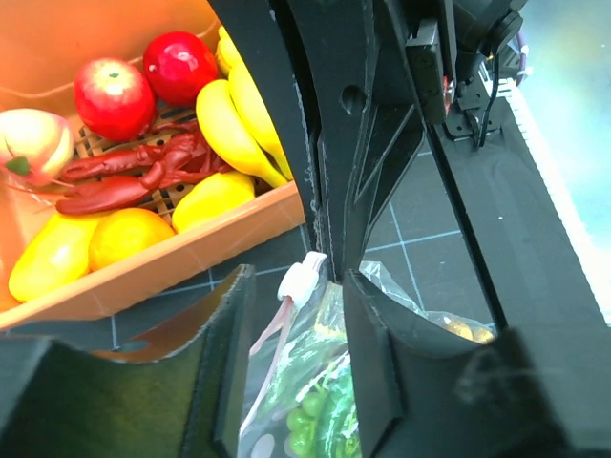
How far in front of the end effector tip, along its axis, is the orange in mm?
approx. 123 mm

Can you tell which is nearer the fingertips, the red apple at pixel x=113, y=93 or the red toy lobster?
the red toy lobster

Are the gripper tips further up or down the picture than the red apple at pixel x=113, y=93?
down

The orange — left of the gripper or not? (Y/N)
Y

